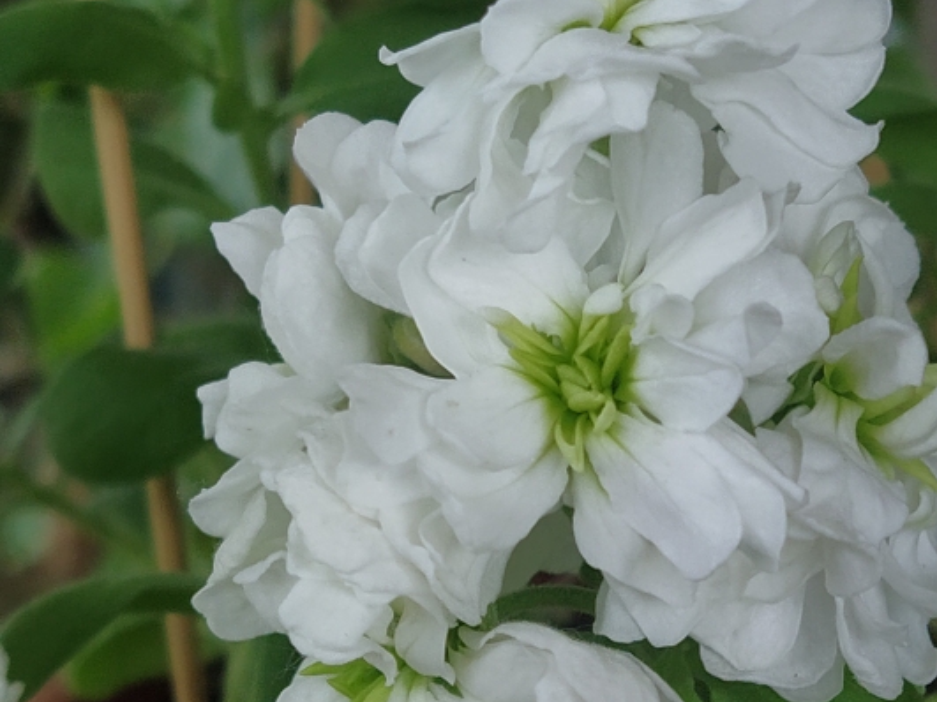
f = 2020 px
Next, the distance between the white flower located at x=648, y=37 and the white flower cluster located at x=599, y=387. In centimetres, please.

The vector from the white flower located at x=648, y=37 to the white flower cluster located at x=599, y=387 has a length of 3.3 centimetres.

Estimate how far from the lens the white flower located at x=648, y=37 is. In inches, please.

Along the camera's viewing axis, the white flower located at x=648, y=37 is 7.4 inches out.

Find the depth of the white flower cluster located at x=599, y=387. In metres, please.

The distance between the lens and the white flower cluster located at x=599, y=387 is 0.186 metres.

